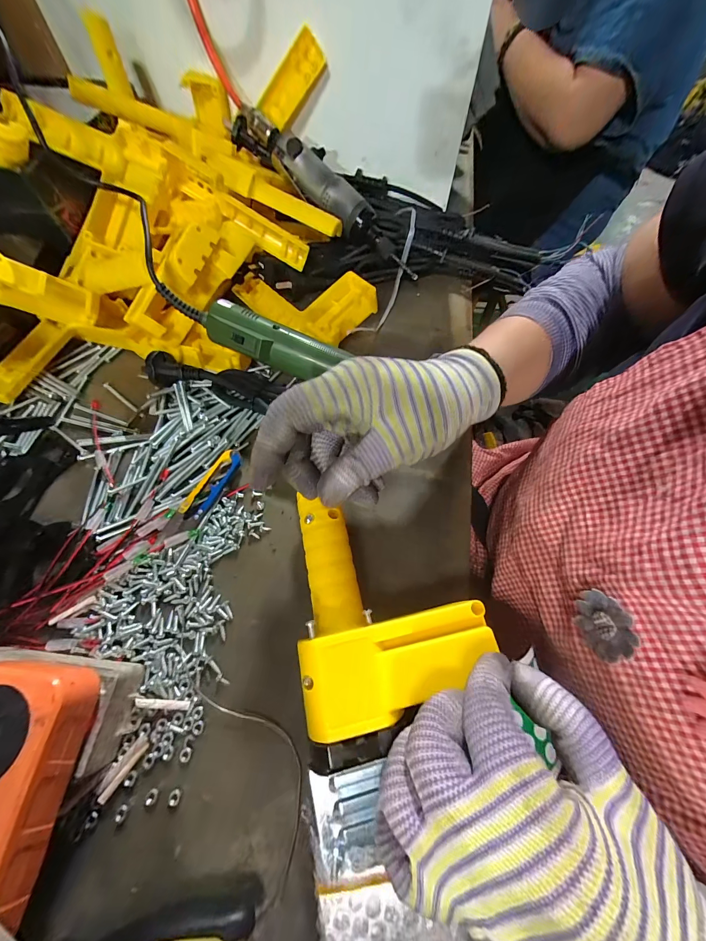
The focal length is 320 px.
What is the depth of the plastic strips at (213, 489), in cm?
27.7
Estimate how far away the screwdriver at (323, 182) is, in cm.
37.5
